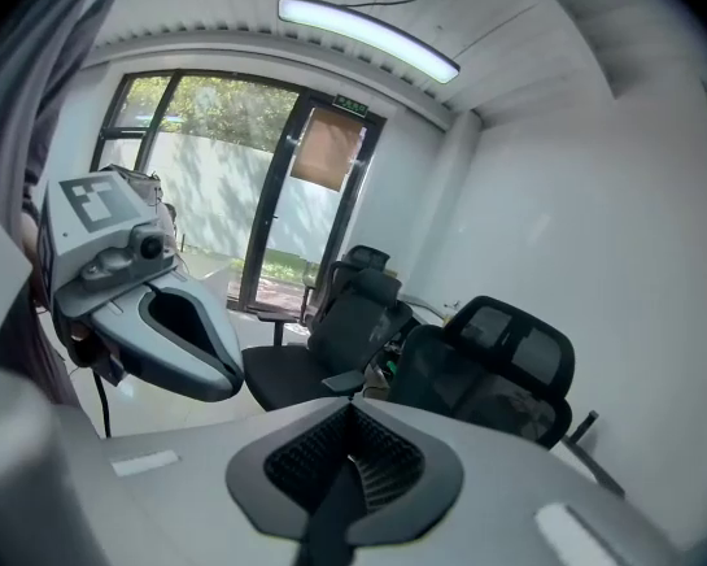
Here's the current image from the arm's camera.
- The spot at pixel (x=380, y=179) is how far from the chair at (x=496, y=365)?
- ~204.5 cm
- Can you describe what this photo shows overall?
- A wide-angle view shows a bright room with white walls, where dark office chairs stand near a black-framed glass door and windows. A gripper fills the bottom edge, and another pale gripper-like device with a patterned marker on top is at the left. Greenery and a pale wall can be seen outside.
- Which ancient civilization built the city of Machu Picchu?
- The Inca
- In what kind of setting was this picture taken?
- A white-walled, office-like room
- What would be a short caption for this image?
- Gripper's view of office chairs indoors
